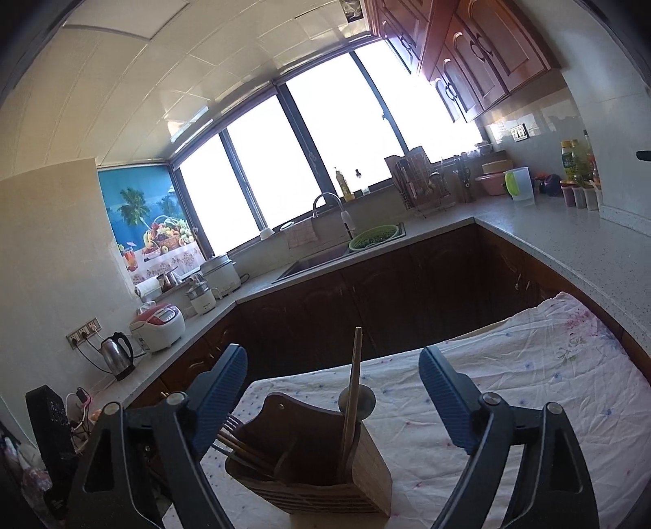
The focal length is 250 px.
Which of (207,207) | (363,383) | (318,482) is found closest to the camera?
(318,482)

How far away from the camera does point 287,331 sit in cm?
148.3

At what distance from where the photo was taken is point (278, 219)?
6.720 feet

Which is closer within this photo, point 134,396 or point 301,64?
point 134,396

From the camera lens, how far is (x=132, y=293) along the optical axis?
130.1cm

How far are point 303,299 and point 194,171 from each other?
1.803 meters

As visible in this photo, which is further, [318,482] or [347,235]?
[347,235]

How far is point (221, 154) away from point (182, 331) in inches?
63.97

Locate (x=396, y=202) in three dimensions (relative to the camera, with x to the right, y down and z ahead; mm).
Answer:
(430, -508, 1559)

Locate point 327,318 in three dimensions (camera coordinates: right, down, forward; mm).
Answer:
(-21, 217, 1382)

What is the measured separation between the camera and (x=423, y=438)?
0.277m

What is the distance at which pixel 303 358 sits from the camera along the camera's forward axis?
1538 millimetres

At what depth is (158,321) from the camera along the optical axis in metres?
1.026

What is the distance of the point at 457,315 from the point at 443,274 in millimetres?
246

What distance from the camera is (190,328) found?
4.265ft

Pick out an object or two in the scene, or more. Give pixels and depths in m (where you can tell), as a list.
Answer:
- kettle [117,353]
- spoon [368,401]: 0.212 m
- fork [230,423]

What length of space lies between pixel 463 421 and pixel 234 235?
236.8cm

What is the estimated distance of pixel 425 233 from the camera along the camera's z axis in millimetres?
1094
